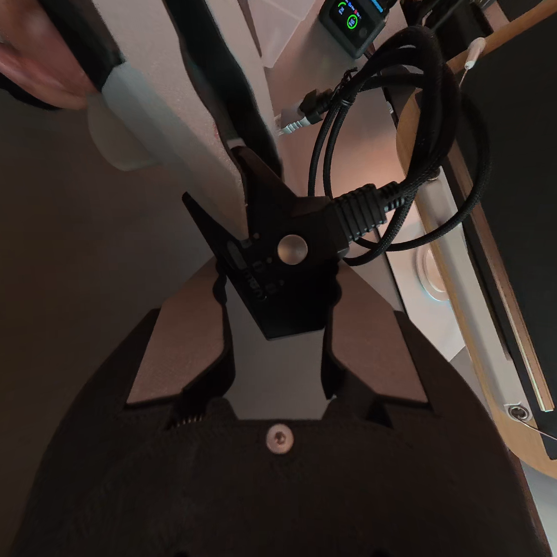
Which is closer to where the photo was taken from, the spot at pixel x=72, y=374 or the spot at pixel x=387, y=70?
The spot at pixel x=72, y=374.
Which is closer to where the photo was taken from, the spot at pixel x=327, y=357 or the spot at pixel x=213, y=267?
The spot at pixel x=327, y=357.
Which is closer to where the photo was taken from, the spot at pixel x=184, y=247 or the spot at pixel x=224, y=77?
The spot at pixel x=224, y=77.
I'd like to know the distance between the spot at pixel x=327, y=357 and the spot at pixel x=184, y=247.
0.133 metres.
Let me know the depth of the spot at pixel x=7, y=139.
0.130 metres.
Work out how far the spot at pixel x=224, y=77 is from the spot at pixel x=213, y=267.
0.083 metres.
